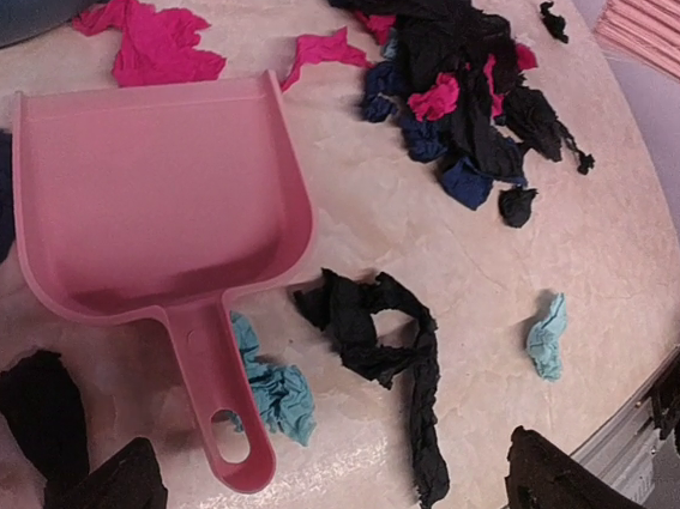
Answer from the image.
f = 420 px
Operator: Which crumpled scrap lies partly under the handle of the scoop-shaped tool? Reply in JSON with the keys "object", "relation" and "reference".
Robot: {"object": "light blue crumpled scrap", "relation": "partly under", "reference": "dustpan handle"}
Operator: What side-to-side motion aligns the claw with the dustpan near (150, 181)?
Robot: Left: 9.2 cm
Operator: How far off is the magenta scrap near (150, 37) from the fingertips in each gripper direction?
Robot: Left: 10.0 cm; up: 10.7 cm; forward: 17.1 cm
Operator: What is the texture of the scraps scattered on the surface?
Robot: The scraps look crumpled and wrinkled, with uneven edges.
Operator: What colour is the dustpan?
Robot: Pink
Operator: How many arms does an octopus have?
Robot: An octopus has eight arms.
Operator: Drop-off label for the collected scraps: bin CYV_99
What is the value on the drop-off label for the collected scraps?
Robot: Bin CYV_99
Operator: Please report the distance between the fingertips and the black strip near (383, 349).
Robot: 12.0 cm
